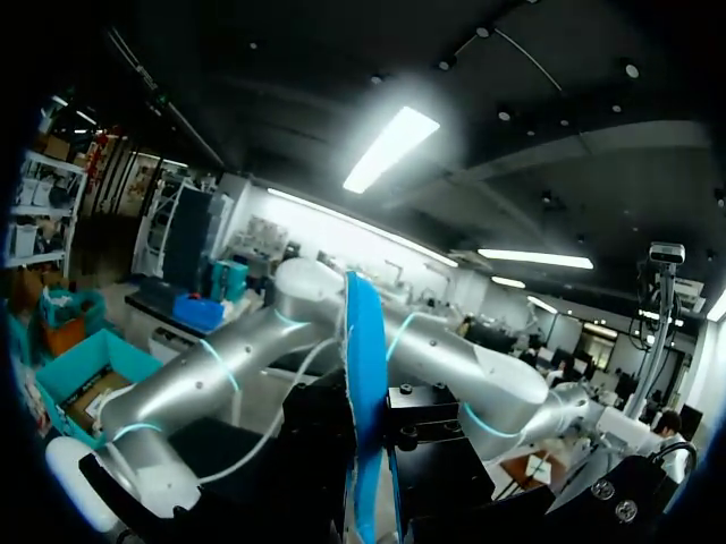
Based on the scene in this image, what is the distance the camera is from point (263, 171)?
18.260 feet

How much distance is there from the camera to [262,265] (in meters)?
6.16

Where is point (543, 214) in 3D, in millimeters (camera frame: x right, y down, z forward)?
(3061, -1187, 3407)

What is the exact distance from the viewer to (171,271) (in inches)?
51.63

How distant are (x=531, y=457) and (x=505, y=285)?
664.8cm

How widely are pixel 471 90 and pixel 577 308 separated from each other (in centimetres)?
743.3

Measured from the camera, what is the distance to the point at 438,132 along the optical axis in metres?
2.57

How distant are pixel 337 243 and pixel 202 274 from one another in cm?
517.5

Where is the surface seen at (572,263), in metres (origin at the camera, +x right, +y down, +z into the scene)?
(2.978, -0.257, 2.682)

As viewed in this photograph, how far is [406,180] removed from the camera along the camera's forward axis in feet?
14.89

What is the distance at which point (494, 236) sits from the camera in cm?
558.3

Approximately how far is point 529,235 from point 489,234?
1276mm

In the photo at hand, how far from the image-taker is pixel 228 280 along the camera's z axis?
1.69 metres

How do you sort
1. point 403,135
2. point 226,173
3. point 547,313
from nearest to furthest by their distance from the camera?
point 403,135, point 226,173, point 547,313

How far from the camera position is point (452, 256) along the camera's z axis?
673.6 centimetres

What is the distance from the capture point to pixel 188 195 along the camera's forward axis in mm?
1282

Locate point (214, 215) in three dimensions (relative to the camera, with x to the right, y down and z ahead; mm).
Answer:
(-1157, -472, 1424)

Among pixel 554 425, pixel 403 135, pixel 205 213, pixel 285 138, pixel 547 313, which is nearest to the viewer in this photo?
pixel 554 425

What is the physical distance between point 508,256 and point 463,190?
1.48 meters

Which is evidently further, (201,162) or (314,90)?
(201,162)

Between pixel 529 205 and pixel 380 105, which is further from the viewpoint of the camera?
pixel 529 205

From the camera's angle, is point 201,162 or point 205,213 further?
point 201,162

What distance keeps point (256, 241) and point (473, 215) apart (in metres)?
5.77
